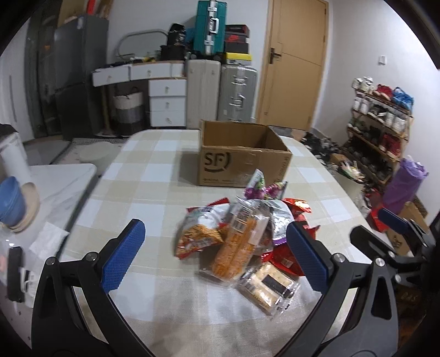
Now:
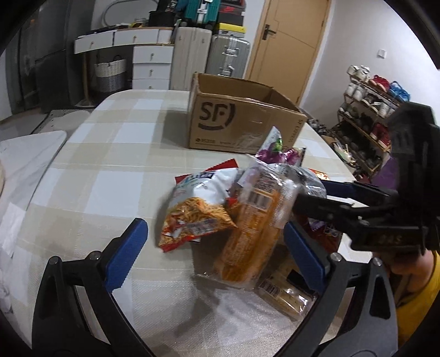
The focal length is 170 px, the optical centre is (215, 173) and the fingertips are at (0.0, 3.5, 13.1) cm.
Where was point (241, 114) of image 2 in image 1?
[236, 159]
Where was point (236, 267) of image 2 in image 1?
[222, 266]
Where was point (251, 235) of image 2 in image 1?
[233, 246]
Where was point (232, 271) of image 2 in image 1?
[219, 268]
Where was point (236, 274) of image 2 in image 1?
[222, 271]
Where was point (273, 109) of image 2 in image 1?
[261, 153]
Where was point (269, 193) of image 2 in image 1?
[244, 221]
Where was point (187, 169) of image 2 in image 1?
[197, 202]
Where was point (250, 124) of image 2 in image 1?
[244, 165]
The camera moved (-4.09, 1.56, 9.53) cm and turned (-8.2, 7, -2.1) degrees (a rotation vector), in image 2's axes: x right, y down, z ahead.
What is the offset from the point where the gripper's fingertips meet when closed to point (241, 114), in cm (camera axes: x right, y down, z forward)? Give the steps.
In image 1: (236, 159)
Lens distortion: small
Corrected for the turn = (236, 159) rotated by (8.2, -7, 2.1) degrees = (216, 135)
Parallax in x = 216 - 241 = -25 px
Pixels from centre = 216 - 215 = 1 px
Depth = (focal length * move right - pixels from centre * move ahead) / parallax = (170 * (-4.09) - 1 * 9.53) / (-25) = (-695.3 - 9.53) / (-25) = -704.83 / (-25) = 28.2 cm
Right of the camera: about 4.6 cm
Down from the camera: about -10.2 cm
Offset = (right, down, depth) - fingertips = (4.6, -10.2, 28.2) - (0.0, 3.5, 13.1) = (4.6, -13.7, 15.1) cm
Between the fingers? no
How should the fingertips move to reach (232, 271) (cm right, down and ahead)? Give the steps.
In image 1: (219, 268)
Lens distortion: significant, but it mostly cancels in the depth
Corrected for the turn = (219, 268) rotated by (8.2, -7, 2.1) degrees = (196, 238)
Parallax in x = 196 - 232 = -36 px
Pixels from centre = 196 - 215 = -19 px
Depth = (focal length * move right - pixels from centre * move ahead) / parallax = (170 * (-4.09) - (-19) * 9.53) / (-36) = (-695.3 - (-181.07)) / (-36) = -514.23 / (-36) = 14.3 cm
Right of the camera: about 1.7 cm
Down from the camera: about 9.4 cm
Offset = (right, down, depth) - fingertips = (1.7, 9.4, 14.3) - (0.0, 3.5, 13.1) = (1.7, 5.9, 1.2) cm
Between the fingers? no
